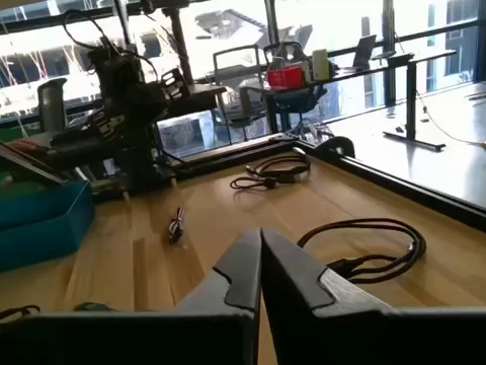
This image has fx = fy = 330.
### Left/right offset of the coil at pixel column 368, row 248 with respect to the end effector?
15.5 centimeters right

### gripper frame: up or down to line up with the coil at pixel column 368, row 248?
Down

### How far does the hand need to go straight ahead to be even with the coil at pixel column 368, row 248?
About 25.0 centimeters

